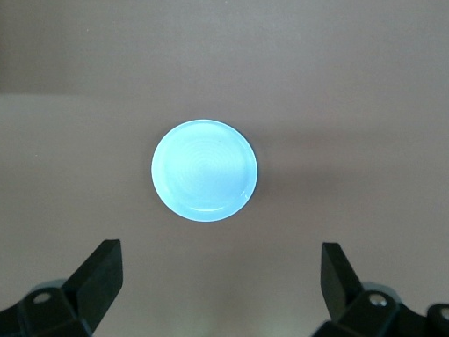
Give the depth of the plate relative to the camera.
About 612 mm
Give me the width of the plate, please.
About 188 mm
